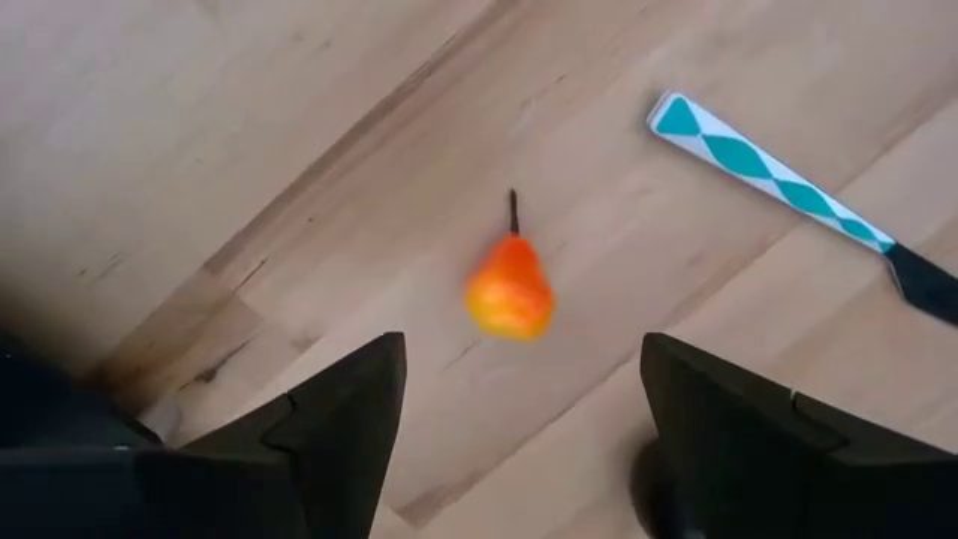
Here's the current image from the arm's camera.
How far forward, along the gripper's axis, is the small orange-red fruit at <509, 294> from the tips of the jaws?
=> Looks like 40 mm.
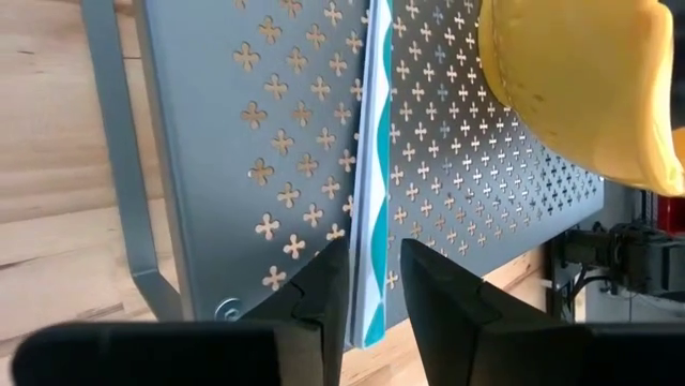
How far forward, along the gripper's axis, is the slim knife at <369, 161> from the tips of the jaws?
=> Looks like 15 mm.
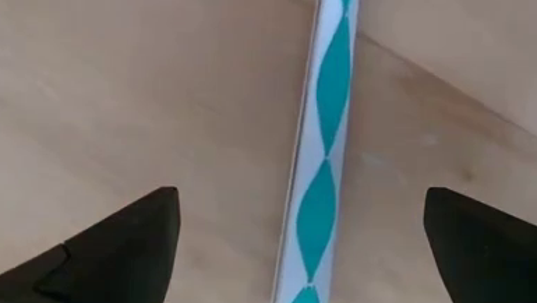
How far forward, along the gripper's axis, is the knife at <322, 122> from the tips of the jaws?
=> Looks like 10 mm.
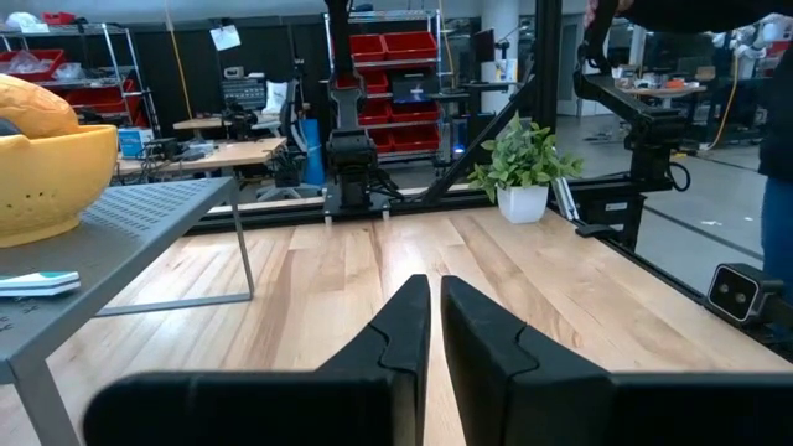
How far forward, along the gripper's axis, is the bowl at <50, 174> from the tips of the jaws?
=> Looks like 155 mm.
